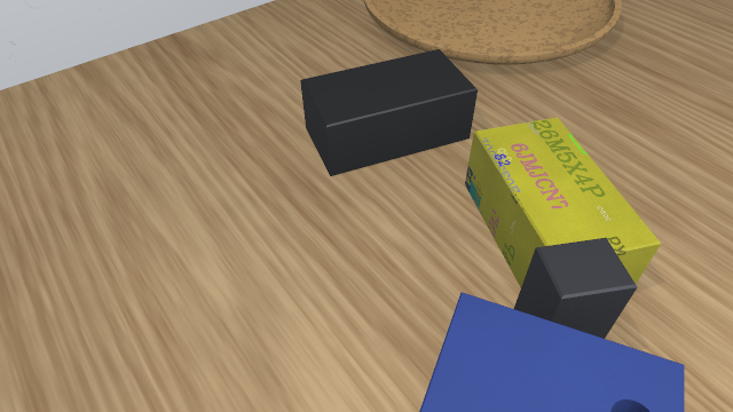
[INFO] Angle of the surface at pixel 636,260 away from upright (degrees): 0
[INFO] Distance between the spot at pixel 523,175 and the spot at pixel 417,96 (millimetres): 78
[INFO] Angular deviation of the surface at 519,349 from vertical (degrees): 90
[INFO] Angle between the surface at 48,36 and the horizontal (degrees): 90
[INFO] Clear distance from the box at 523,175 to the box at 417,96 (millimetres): 33
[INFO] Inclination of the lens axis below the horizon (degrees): 47
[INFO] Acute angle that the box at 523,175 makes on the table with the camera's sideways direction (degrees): 76
